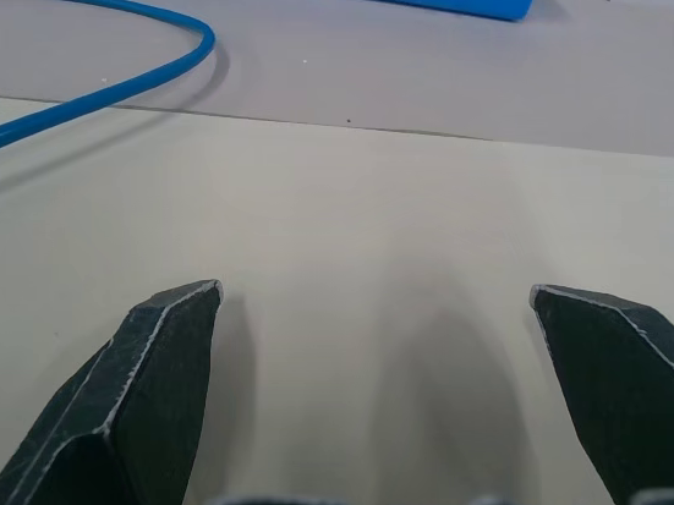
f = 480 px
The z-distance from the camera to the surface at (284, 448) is 9 cm.
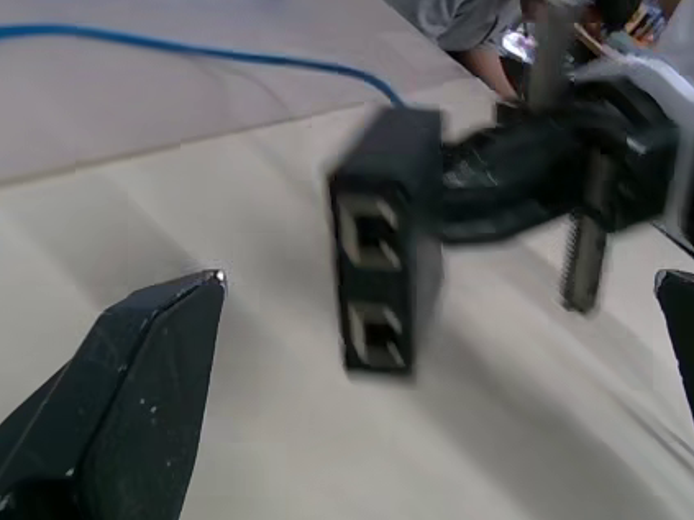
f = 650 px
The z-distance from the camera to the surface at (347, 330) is 16 cm.
